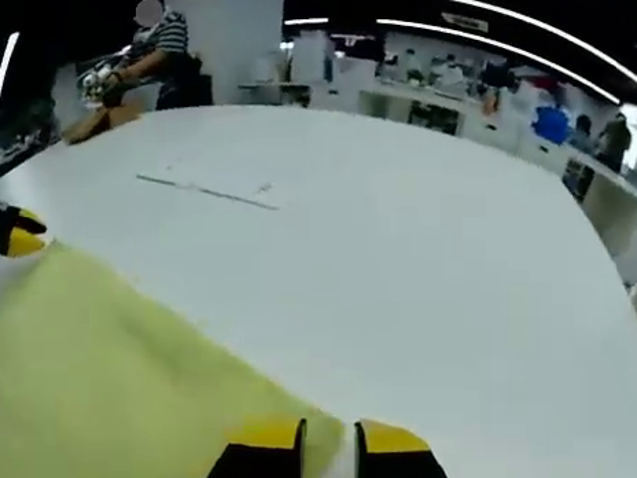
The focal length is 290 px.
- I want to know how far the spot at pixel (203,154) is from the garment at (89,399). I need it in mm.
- 434 mm
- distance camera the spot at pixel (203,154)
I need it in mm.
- 470 mm
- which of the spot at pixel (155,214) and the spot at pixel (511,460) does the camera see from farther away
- the spot at pixel (155,214)
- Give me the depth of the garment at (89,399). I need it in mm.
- 114 mm
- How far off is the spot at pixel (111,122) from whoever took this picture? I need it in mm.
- 936 mm
